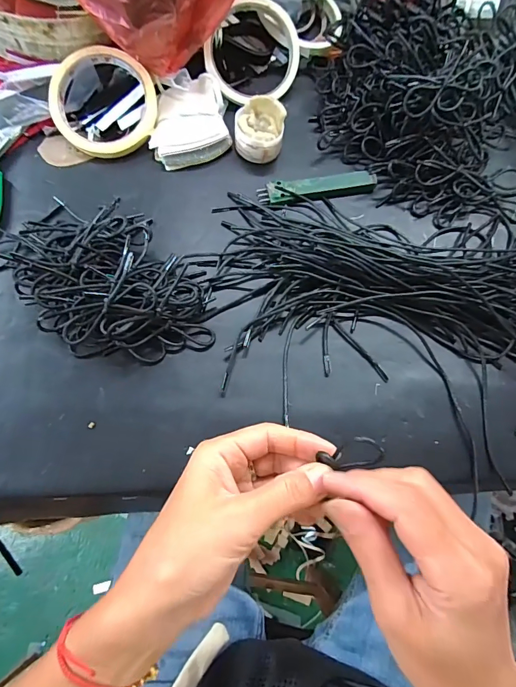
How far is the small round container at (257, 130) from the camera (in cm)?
35.8
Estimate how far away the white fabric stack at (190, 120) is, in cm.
36.6
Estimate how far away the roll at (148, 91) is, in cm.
35.2
